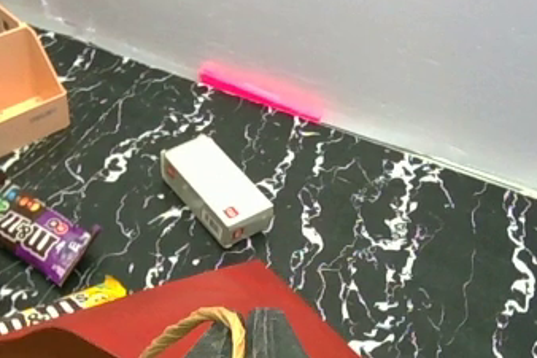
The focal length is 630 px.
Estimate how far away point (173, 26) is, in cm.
74.6
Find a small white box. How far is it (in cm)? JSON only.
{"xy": [210, 183], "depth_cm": 60.2}
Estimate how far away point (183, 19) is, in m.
0.74
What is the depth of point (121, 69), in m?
0.75
